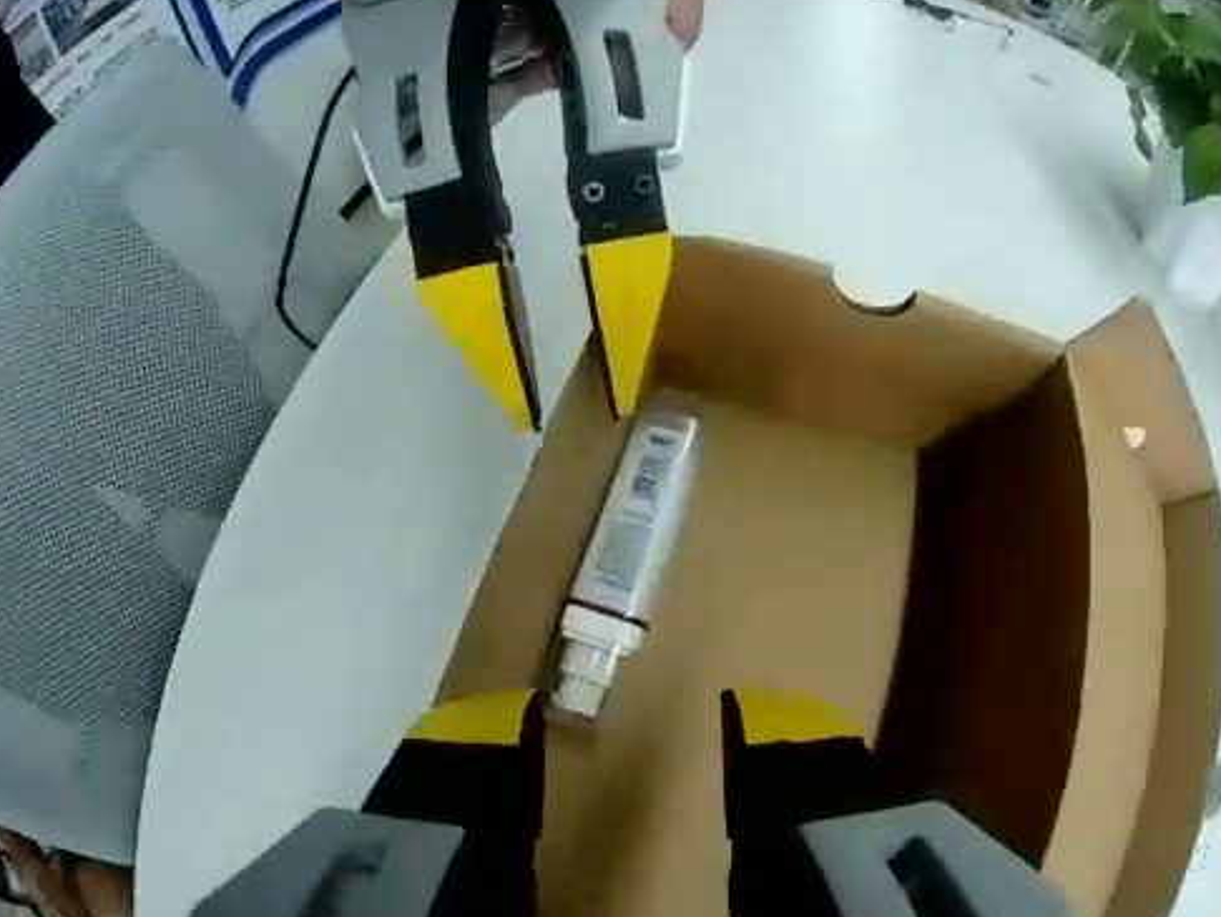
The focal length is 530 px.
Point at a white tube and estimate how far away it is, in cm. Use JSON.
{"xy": [631, 543], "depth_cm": 17.5}
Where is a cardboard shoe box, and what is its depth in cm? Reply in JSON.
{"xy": [933, 541], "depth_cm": 19.4}
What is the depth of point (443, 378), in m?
0.25
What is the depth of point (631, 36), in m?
0.10
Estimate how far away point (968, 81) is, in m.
0.44
